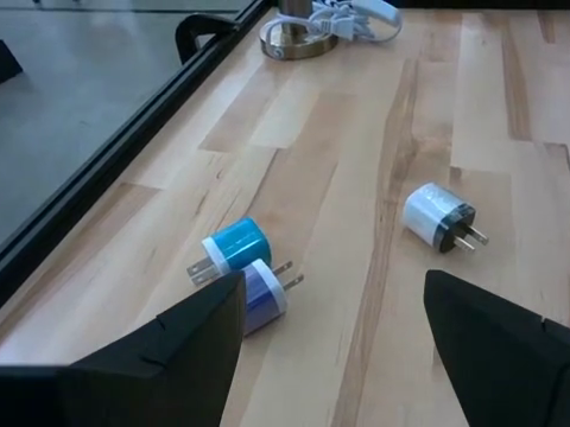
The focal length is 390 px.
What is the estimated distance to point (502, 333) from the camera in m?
0.069

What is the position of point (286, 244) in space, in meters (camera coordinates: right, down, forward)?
(0.002, 0.022, 0.267)

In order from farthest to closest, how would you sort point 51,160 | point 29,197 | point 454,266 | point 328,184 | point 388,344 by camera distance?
point 51,160
point 29,197
point 328,184
point 454,266
point 388,344

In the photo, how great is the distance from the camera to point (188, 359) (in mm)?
66

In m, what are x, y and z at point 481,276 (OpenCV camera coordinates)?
(0.121, 0.039, 0.229)

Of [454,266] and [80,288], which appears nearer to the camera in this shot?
[454,266]

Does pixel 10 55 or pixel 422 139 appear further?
pixel 10 55

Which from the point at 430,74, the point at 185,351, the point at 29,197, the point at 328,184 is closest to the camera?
the point at 185,351

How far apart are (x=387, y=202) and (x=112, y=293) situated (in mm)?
201

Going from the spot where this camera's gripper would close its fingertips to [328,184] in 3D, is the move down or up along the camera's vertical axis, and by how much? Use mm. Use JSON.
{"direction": "up", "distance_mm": 43}

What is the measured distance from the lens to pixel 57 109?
7.147 feet

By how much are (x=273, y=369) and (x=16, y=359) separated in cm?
15.7

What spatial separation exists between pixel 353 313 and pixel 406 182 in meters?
0.120

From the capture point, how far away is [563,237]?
0.784ft

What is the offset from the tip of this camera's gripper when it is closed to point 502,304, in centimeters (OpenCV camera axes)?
(3.1, 0.0, -2.9)

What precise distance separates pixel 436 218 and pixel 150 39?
2.920 metres

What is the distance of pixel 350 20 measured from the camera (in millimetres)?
409

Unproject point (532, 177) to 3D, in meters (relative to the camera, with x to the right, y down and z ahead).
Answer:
(0.186, -0.027, 0.278)

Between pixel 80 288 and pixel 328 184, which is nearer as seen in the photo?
pixel 80 288

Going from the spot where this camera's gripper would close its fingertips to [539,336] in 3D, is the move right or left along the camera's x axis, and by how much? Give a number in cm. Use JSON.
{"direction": "right", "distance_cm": 2.9}

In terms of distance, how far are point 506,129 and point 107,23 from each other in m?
3.379

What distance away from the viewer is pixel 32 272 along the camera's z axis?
0.281 m

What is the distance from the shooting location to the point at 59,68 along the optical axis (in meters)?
2.543

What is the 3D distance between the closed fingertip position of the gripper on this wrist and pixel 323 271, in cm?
14.1

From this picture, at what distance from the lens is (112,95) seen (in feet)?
7.242

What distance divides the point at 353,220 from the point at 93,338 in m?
0.184

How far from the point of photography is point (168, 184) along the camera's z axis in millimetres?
328
